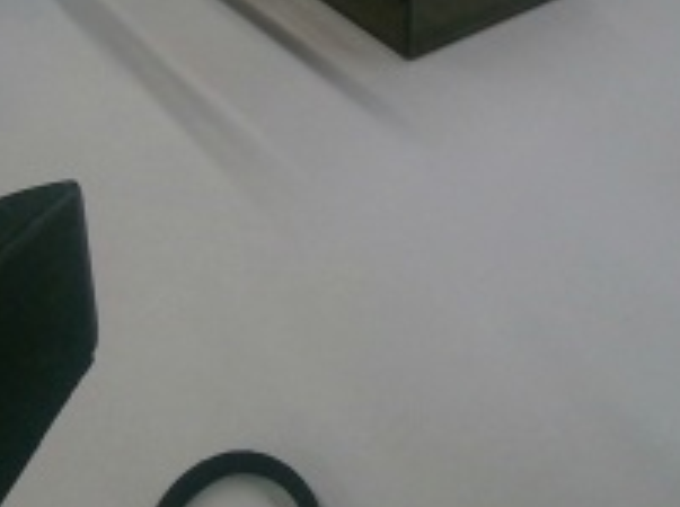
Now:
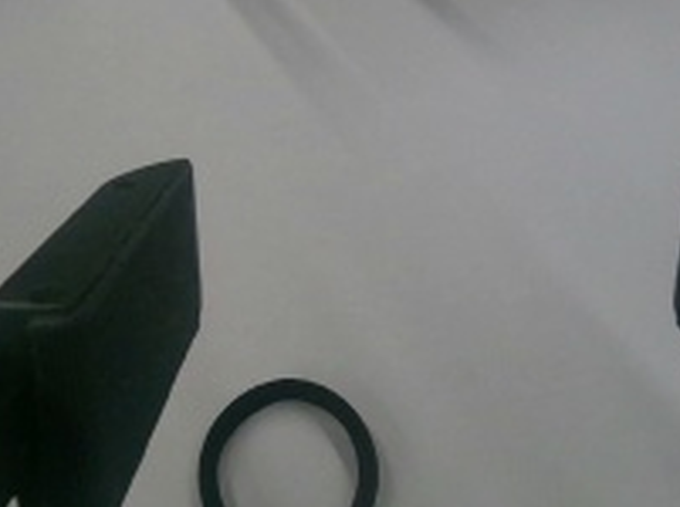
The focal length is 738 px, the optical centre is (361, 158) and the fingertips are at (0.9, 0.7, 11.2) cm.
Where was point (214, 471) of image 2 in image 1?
out of view
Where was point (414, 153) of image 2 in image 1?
[348, 234]
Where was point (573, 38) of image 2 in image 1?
[490, 117]
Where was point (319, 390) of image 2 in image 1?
[267, 460]
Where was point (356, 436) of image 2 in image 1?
[302, 502]
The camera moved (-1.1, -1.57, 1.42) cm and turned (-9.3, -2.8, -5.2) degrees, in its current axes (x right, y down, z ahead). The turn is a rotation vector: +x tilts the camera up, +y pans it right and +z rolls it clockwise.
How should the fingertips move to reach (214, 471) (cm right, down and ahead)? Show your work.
Same point in image 1: out of view, so can't triangulate
Depth ≈ 18.5 cm
Right of the camera = (x - centre x) × depth / focal length = (214 - 361) × 18.5 / 738 = -3.7 cm
Down from the camera = (y - centre y) × depth / focal length = (471 - 158) × 18.5 / 738 = 7.8 cm
Offset = (right, down, depth) - fingertips = (-3.7, 7.8, 18.5) - (0.9, 0.7, 11.2) = (-4.6, 7.1, 7.3) cm
Is that point where the fingertips would close? no
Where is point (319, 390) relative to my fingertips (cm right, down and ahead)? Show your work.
Same point in image 1: (267, 460)
Lens distortion: small
Corrected for the turn = (267, 460) rotated by (9.3, 2.8, 5.2) degrees = (287, 319)
Disparity in y = 319 - 390 = -71 px
Pixels from centre = 319 - 158 = 161 px
Depth = (focal length × move down - pixels from centre × move ahead) / disparity = (738 × (-1.57) - 161 × 1.42) / (-71) = (-1158.66 - 228.62) / (-71) = -1387.28 / (-71) = 19.5 cm
Right of the camera = (x - centre x) × depth / focal length = (319 - 361) × 19.5 / 738 = -1.1 cm
Down from the camera = (y - centre y) × depth / focal length = (390 - 158) × 19.5 / 738 = 6.1 cm
Offset = (right, down, depth) - fingertips = (-1.1, 6.1, 19.5) - (0.9, 0.7, 11.2) = (-2.0, 5.4, 8.3) cm
Is that point where the fingertips would close? no
